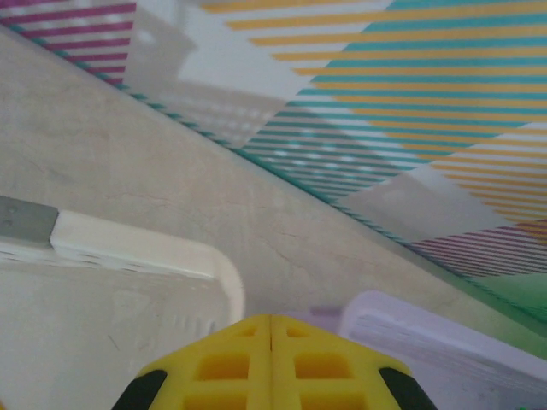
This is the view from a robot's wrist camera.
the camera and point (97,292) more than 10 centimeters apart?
yes

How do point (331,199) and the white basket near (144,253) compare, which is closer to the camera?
The white basket near (144,253) is nearer the lens.

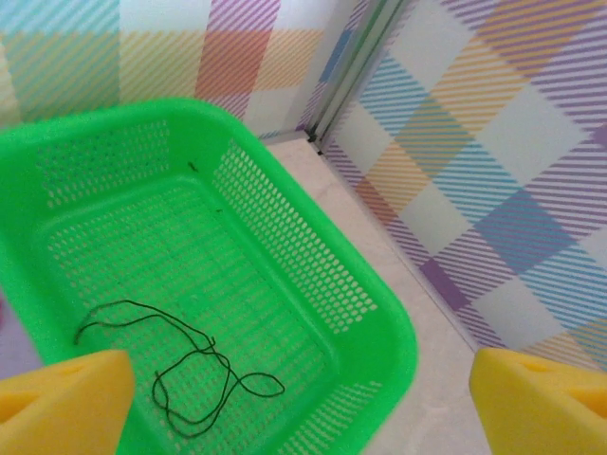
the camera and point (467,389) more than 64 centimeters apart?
no

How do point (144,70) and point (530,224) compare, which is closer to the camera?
Point (144,70) is nearer the lens.

